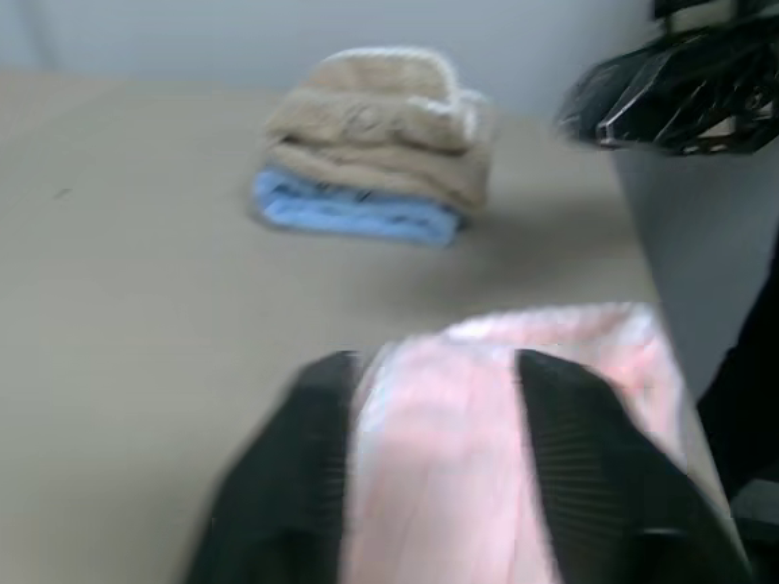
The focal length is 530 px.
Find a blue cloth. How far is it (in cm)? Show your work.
Location: (351, 209)
Edges: (254, 191), (455, 235)
Apparent size = sqrt((455 - 254)**2 + (235 - 191)**2) = 206 px
True size ~ 15.0 cm
Depth = focal length * true size / apparent size = 530 * 15.0 / 206 = 38.6 cm
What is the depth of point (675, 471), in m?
0.07
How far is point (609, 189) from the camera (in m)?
0.47
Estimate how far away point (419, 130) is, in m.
0.36
